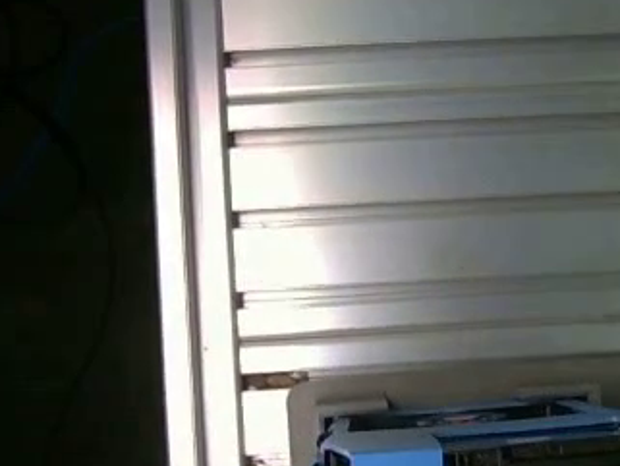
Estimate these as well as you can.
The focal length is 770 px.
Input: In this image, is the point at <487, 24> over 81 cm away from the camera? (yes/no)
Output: No.
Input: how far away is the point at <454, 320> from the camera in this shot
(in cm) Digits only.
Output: 36.8
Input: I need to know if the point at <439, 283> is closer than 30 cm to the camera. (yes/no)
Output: No.
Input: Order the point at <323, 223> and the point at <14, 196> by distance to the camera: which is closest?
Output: point at <323, 223>
